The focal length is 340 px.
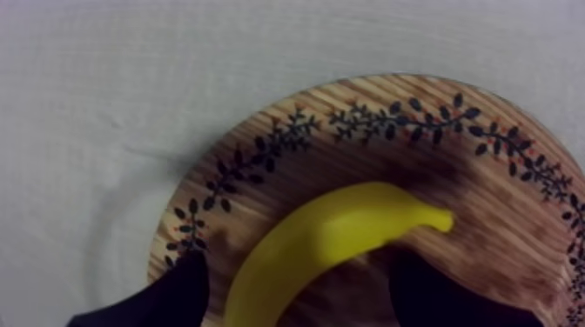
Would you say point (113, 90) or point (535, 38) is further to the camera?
point (113, 90)

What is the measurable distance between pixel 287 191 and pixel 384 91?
0.072 meters

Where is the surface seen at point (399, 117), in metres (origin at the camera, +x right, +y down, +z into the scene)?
(0.054, -0.025, 0.163)

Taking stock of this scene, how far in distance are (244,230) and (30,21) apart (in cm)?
26.6

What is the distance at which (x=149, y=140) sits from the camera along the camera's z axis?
200mm

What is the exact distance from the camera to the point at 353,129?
168mm

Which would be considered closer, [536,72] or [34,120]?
[536,72]

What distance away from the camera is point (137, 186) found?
20.7cm

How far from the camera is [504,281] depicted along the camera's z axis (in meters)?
0.167

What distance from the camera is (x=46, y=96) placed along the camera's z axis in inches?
8.42

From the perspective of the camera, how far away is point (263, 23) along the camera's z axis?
17.7cm

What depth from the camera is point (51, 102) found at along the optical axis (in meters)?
0.213

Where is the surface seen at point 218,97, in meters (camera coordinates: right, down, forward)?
(-0.042, -0.039, 0.188)

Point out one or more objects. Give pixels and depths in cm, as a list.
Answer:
- board (487, 217): 16.3 cm
- banana (331, 240): 15.8 cm

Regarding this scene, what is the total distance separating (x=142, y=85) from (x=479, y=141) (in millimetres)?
201

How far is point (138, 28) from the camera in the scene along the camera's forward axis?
19.0 cm

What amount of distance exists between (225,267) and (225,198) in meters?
0.042
